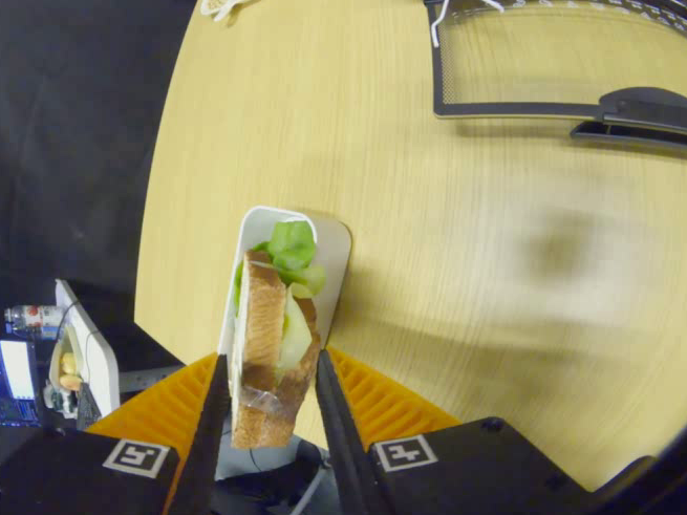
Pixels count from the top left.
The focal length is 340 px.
The camera sees the wooden table @ <481, 261> at a depth of 0.201 m.
The small white tray @ <336, 250> is at a depth of 0.227 m.
From the viewpoint of this photo, the sandwich @ <270, 335> is 0.132 m away.
From the viewpoint of this photo, the spot at <115, 281> is 0.936 m away.
Measured point to point, the wooden table @ <481, 261> and the sandwich @ <270, 335> are 0.139 m apart.
From the lens, the spot at <475, 251> is about 0.203 m away.
Relative to the camera, the spot at <536, 146> sits at a depth of 0.178 m.
Relative to the camera, the spot at <382, 363> sits at a depth of 0.238 m.
